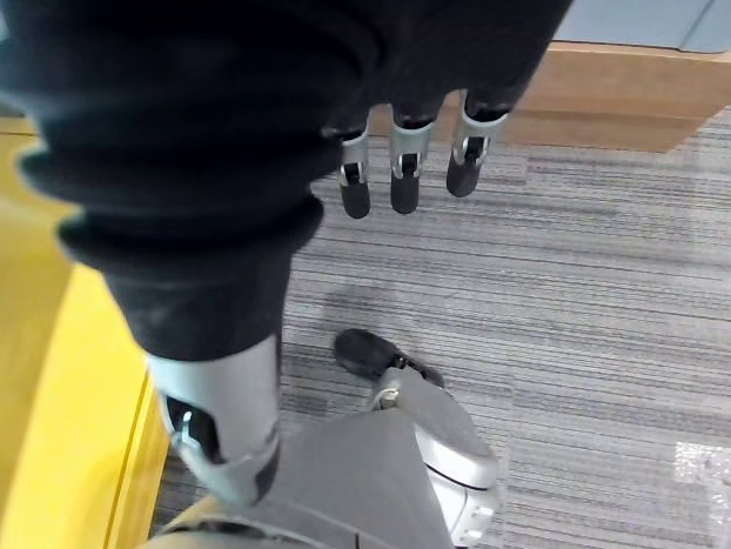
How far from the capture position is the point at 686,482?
0.536m

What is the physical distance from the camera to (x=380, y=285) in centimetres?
63.9

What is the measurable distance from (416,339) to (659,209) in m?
0.445

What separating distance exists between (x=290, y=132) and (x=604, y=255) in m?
0.689

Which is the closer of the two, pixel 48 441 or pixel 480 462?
pixel 480 462

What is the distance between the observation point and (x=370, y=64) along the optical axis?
0.064 metres

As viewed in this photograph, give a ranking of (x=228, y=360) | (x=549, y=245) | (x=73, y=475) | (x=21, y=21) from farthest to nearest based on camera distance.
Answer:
1. (x=549, y=245)
2. (x=73, y=475)
3. (x=228, y=360)
4. (x=21, y=21)

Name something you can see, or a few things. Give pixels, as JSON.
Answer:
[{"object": "grey floor", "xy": [599, 295]}]

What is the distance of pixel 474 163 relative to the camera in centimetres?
17.2

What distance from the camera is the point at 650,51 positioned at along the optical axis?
1.559 feet

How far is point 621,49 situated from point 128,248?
61.0cm

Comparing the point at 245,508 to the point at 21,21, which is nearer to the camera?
the point at 21,21

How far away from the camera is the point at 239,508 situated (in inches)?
3.56

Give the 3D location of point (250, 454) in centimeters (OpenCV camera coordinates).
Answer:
(-2.6, 4.0, 8.0)

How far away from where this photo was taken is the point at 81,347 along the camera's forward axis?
1.375ft

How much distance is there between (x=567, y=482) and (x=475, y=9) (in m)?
0.656

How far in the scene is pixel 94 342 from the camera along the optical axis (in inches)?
16.54

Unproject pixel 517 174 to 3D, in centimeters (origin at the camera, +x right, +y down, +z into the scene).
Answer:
(26.1, -17.1, 66.2)
